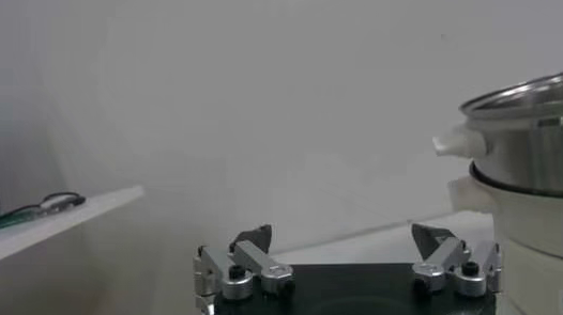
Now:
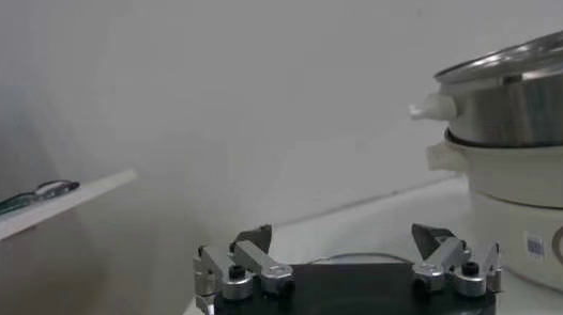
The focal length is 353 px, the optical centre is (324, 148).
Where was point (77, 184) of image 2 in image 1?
[83, 199]
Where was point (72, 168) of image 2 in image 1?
[80, 178]
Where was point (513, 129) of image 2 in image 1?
[549, 175]
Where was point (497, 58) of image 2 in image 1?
[528, 88]
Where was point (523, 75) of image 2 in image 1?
[562, 119]
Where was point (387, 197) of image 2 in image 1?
[400, 226]
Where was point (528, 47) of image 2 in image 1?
[561, 78]
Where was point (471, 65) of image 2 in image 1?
[500, 95]
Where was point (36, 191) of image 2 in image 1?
[42, 204]
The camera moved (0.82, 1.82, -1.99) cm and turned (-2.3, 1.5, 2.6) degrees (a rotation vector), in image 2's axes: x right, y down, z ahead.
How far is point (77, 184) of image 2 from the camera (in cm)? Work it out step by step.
In image 1: (83, 199)
Lens distortion: small
With the camera's turn undone = (83, 199) rotated by (2.3, -1.5, -2.6) degrees = (73, 197)
Disparity in y = 197 - 184 = 13 px
Pixels from centre = 197 - 148 = 49 px
Depth = (focal length · move down - pixels from centre · move ahead) / disparity = (353 · 1.82 - 49 · (-1.99)) / 13 = (642.46 - (-97.51)) / 13 = 739.97 / 13 = 56.9 cm
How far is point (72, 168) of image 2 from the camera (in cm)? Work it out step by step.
In image 1: (80, 178)
Lens distortion: small
With the camera's turn undone = (80, 178) rotated by (2.3, -1.5, -2.6) degrees = (68, 176)
Disparity in y = 176 - 168 = 8 px, too small to triangulate
Depth by eye ≈ 72.5 cm
